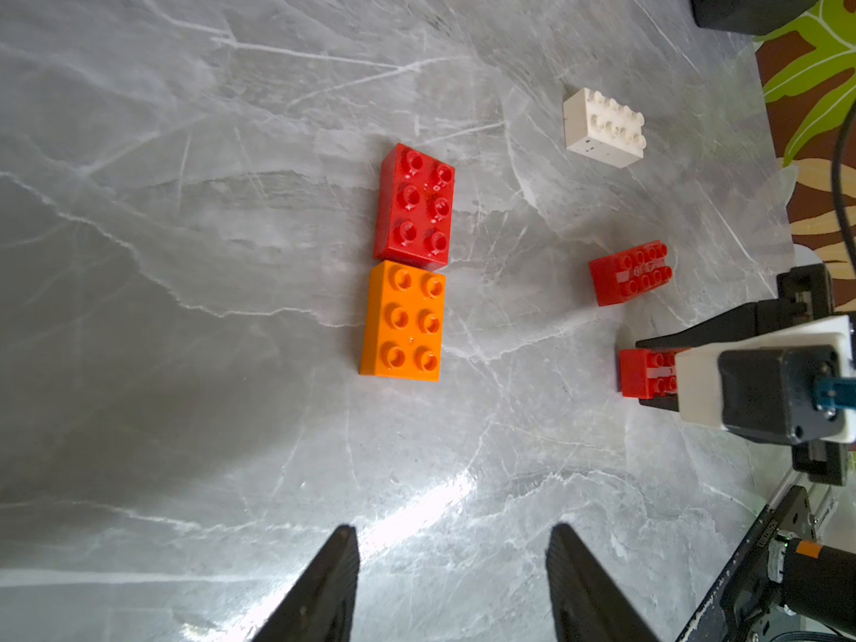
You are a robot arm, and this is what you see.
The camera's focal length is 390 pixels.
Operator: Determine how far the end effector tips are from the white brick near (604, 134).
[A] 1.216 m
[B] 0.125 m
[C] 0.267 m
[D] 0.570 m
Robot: C
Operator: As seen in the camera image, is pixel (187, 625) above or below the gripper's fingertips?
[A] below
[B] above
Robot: A
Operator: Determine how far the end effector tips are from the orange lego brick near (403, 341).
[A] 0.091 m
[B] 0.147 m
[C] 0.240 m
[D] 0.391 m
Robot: A
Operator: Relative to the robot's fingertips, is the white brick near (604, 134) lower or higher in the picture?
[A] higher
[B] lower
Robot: A
